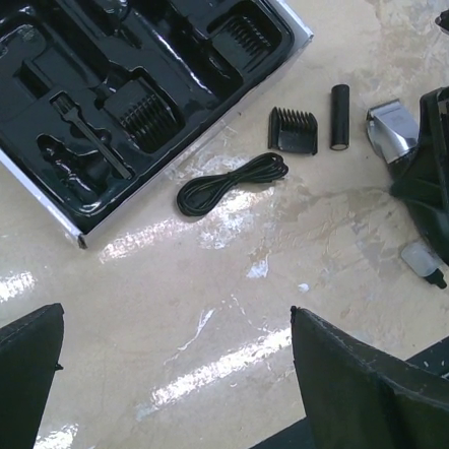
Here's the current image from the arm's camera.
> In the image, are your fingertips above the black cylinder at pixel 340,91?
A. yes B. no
B
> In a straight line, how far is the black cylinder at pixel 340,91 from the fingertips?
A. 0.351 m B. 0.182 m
A
